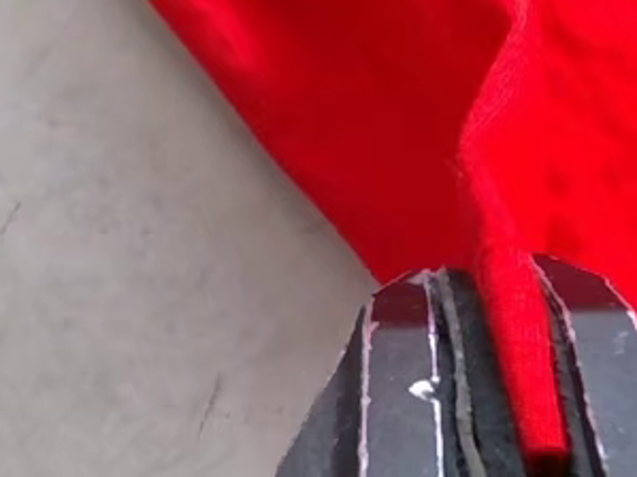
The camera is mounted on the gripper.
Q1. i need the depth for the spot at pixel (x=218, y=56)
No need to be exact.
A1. Approximately 138 millimeters

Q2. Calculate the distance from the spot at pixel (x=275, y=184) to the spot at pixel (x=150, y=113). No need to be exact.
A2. Approximately 25 millimeters

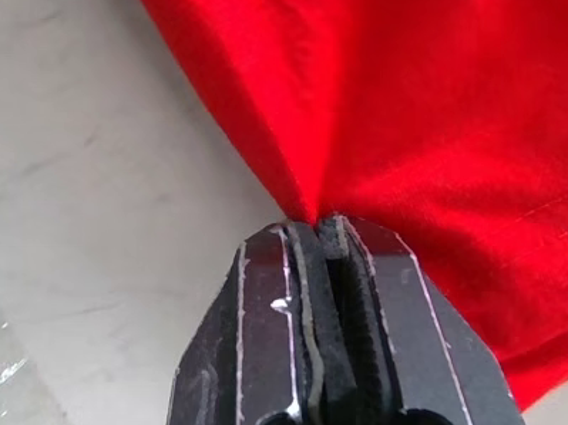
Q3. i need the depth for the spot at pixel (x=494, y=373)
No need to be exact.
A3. Approximately 65 millimeters

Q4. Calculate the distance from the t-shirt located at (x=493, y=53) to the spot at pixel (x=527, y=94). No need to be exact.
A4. Approximately 10 millimeters

